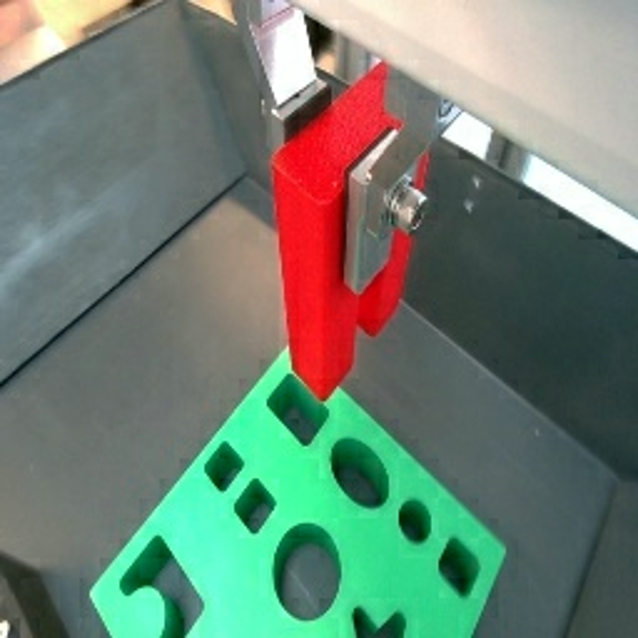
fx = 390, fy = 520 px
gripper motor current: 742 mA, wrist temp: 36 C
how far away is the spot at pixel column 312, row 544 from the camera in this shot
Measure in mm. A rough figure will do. 352
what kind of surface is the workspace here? It's a dark grey bin or tray with a flat floor and raised sides.
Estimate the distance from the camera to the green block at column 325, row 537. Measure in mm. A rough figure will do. 324
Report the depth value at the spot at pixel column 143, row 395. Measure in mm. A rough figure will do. 430
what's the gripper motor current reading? The gripper motor current is 742 mA.
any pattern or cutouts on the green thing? Yes, it has a mix of round, oval, square and odd-shaped holes cut through it.
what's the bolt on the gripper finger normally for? fastening parts together
